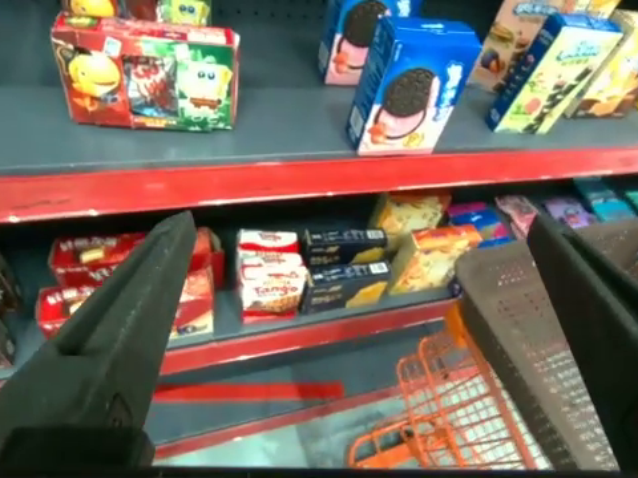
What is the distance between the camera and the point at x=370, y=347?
approx. 116.8 centimeters
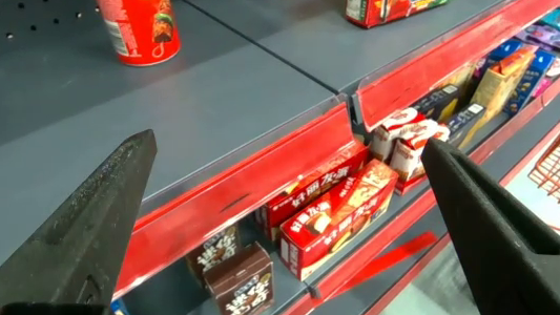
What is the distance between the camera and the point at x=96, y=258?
approx. 8.1 centimeters
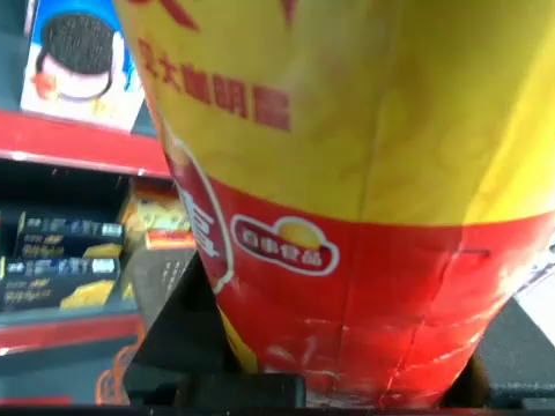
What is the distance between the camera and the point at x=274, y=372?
approx. 7.5 centimeters
